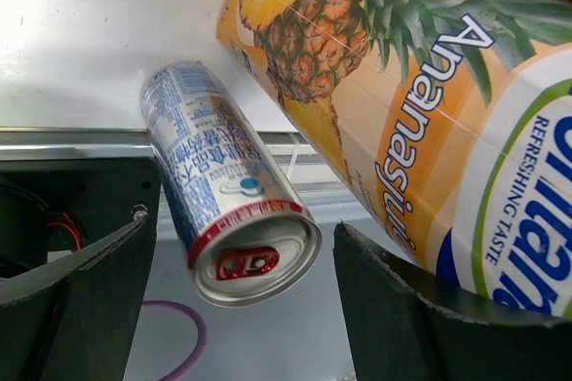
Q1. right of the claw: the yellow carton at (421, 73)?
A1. Yes

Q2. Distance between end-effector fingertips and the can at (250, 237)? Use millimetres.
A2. 22 mm

